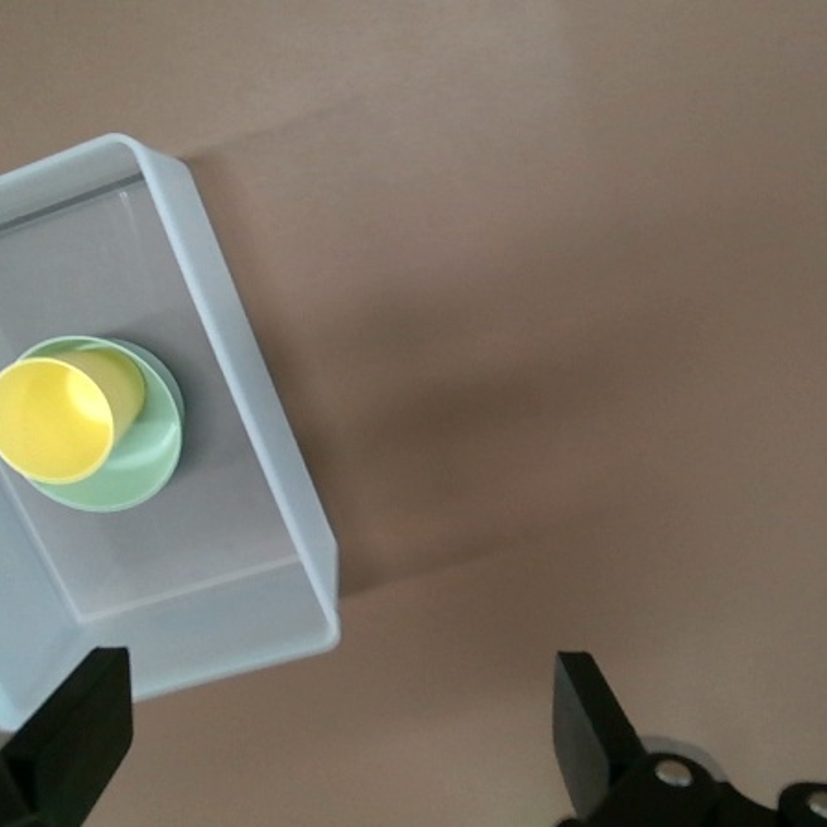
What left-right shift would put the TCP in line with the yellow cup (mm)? For the yellow cup: 195 millimeters to the left.
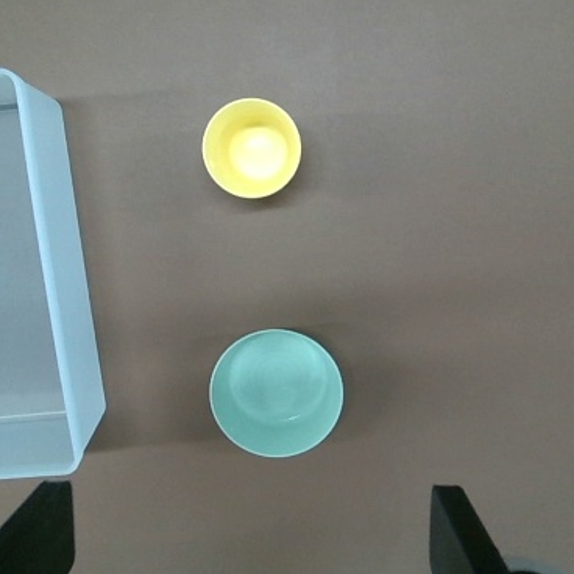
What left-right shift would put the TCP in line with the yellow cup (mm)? For the yellow cup: 28 millimeters to the left.
